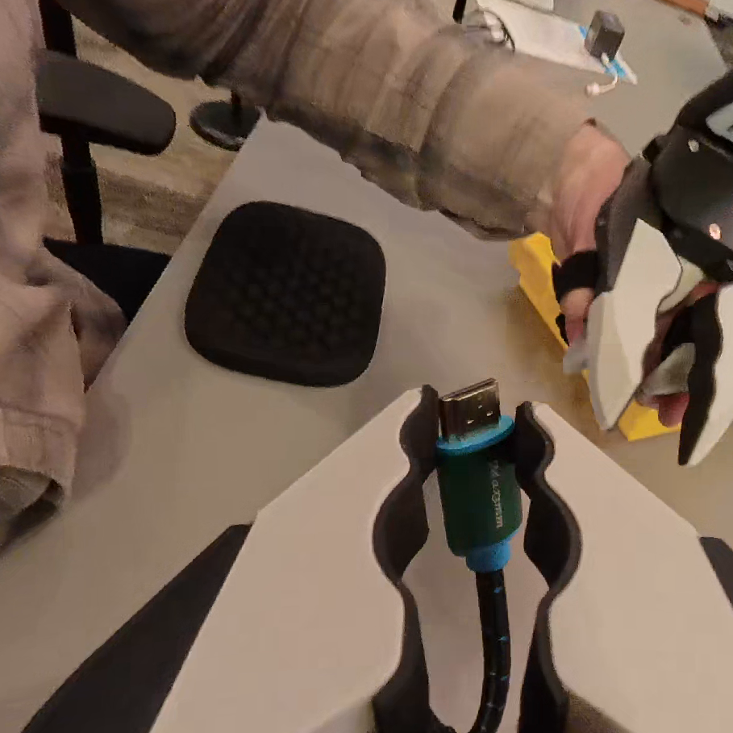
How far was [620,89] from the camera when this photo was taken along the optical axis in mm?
1169

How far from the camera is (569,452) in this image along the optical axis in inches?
4.20

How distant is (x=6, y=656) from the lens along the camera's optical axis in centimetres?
29.9

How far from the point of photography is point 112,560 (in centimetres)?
33.9

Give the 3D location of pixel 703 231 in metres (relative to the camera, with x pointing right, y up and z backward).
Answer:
(0.150, 0.058, -0.278)

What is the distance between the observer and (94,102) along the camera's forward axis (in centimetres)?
57.5

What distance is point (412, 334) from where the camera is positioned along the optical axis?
19.92 inches

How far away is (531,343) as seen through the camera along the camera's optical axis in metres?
0.53

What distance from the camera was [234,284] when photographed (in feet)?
1.58

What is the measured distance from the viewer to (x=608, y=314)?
0.26 m

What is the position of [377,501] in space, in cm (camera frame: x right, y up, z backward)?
(0.2, -2.1, -9.8)

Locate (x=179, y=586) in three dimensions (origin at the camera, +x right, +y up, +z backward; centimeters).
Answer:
(-2.3, -2.9, -8.5)
